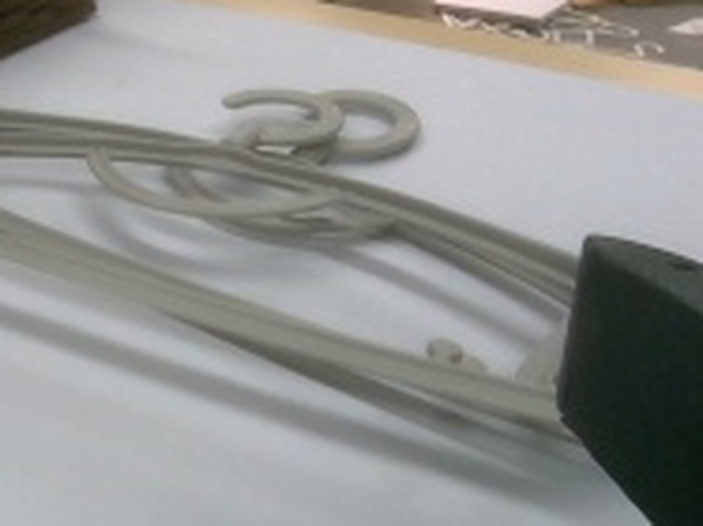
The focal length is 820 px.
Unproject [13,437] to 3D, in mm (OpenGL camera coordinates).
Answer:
(-106, -56, -245)

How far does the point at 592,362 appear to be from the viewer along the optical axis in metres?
0.104

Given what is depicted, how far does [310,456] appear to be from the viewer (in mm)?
251

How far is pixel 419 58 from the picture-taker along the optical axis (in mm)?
499

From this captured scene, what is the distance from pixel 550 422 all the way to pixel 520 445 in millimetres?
11

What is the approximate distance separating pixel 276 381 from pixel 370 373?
0.102ft

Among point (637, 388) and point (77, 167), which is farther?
point (77, 167)

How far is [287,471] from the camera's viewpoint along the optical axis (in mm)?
246

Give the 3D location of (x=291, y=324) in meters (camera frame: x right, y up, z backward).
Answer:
(-0.022, -0.022, -0.295)

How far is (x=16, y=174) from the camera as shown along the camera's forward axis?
37.0 cm

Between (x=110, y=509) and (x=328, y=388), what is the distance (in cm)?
8.1

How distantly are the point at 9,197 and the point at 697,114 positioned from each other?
1.125 ft

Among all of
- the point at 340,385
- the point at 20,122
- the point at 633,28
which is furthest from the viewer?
the point at 633,28

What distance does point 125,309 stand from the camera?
29.8cm

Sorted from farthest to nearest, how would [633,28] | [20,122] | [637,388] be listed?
[633,28]
[20,122]
[637,388]

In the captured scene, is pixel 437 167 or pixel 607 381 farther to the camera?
pixel 437 167

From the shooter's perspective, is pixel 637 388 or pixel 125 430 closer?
pixel 637 388

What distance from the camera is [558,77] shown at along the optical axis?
0.483m

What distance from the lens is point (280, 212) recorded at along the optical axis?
13.34 inches

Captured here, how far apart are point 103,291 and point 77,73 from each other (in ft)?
0.717

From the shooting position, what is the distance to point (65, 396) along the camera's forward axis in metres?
0.261

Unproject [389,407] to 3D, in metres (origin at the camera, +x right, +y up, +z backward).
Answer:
(0.010, -0.046, -0.270)

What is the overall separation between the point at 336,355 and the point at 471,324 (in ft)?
0.173
